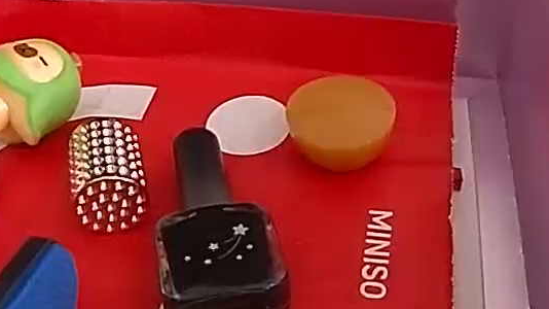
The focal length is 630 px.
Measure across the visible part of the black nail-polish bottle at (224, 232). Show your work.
Actual size ≈ 3.3 cm
Edge pixels: (155, 240), (274, 227)
Size in pixels = √((274 − 155)² + (240 − 227)²) = 120 px
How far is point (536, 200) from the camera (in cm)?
18.3
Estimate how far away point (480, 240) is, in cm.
19.0
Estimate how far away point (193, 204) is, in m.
0.18
